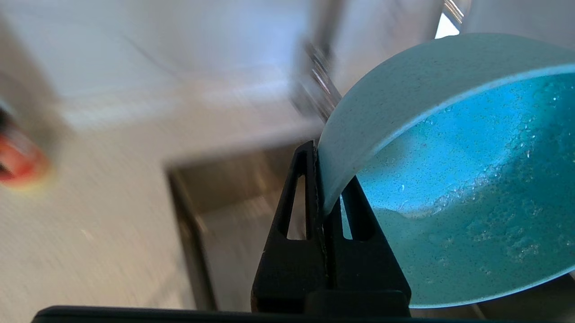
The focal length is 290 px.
Question: Roughly how far is the surface at (98, 72) from the surface at (113, 137) in the actual scene in cm? Reply in plain English.
Answer: Looks like 9.1 cm.

Question: What's the camera depth reading for the surface at (403, 214) in cm? Reply in plain English.
Answer: Looks like 17.1 cm.

Question: the surface at (452, 202) or the surface at (192, 167) nearer to camera
Reply in plain English.
Answer: The surface at (452, 202), it seems.

